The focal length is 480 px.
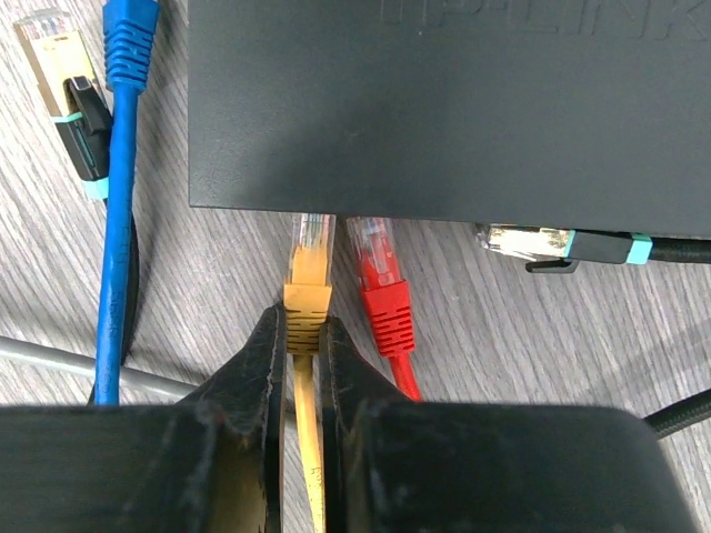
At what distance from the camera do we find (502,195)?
0.12 m

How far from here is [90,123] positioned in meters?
0.11

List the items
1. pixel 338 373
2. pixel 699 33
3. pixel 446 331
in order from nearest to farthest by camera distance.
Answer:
pixel 338 373 → pixel 699 33 → pixel 446 331

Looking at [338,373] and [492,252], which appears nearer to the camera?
[338,373]

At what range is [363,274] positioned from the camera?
0.468ft

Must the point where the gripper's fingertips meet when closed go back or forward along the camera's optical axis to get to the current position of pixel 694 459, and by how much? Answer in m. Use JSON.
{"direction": "forward", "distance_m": 0.024}

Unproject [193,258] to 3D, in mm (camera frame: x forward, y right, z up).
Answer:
(144, -50, 3)

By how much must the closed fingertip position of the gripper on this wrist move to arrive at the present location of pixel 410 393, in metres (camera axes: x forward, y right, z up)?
(0.003, 0.032, -0.022)

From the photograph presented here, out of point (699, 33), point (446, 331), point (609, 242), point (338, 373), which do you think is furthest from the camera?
point (446, 331)

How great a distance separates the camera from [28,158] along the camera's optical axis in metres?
0.13

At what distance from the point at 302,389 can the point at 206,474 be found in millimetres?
74

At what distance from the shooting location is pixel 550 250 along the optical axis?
0.14 metres

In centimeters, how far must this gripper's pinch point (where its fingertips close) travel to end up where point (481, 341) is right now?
5.6

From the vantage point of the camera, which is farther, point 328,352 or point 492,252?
point 492,252

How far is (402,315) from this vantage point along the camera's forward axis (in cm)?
14.4

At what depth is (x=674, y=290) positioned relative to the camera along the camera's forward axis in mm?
157

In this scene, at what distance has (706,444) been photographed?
0.17 m

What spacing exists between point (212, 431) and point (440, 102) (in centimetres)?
9.8

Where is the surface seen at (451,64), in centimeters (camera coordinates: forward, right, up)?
(11.2, 2.2, 4.6)

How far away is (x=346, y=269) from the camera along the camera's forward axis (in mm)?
148

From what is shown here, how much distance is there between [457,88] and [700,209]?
2.64 inches

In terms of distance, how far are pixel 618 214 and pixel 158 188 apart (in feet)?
0.41

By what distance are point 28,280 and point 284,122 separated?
9.9 cm

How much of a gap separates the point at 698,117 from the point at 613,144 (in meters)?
0.02

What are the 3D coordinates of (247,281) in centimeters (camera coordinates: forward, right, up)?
(14.7, -3.4, -0.5)

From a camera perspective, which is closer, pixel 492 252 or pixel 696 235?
pixel 696 235

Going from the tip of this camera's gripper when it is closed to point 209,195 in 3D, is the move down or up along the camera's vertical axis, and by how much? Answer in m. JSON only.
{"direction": "up", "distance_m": 0.035}
